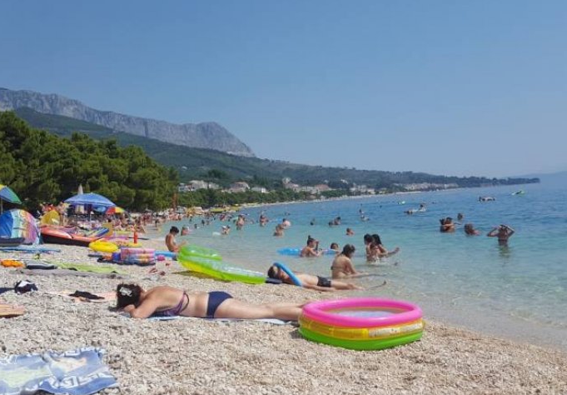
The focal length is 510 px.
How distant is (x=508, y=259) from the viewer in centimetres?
1315

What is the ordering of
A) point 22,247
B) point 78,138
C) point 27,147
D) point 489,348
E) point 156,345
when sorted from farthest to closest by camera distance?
point 78,138
point 27,147
point 22,247
point 489,348
point 156,345

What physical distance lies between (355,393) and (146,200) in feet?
127

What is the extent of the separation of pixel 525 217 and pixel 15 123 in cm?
2875

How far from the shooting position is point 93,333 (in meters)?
4.38

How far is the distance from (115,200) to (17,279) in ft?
97.8

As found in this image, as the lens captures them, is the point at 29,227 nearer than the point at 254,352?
No

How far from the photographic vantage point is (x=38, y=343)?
13.4 feet

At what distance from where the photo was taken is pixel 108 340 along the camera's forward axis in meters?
4.18

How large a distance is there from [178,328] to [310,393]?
1770 millimetres

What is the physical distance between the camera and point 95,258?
37.5ft

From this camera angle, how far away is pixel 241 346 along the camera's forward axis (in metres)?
4.43

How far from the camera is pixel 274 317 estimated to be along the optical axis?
5.69 meters

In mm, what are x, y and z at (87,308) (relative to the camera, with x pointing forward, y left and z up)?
(5385, 2067, -1169)

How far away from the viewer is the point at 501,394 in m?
3.71

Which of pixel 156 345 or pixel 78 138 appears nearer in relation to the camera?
pixel 156 345

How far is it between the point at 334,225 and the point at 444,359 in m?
29.1

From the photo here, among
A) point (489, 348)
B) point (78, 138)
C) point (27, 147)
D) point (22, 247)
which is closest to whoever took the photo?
point (489, 348)

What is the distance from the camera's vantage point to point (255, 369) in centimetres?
382

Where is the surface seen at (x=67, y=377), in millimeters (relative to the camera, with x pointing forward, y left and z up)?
(3339, 1406, -1176)

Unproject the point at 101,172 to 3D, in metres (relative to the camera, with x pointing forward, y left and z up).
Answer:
(35.18, 12.47, 1.74)

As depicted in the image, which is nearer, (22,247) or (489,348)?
(489,348)

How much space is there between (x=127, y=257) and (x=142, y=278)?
2.53 metres
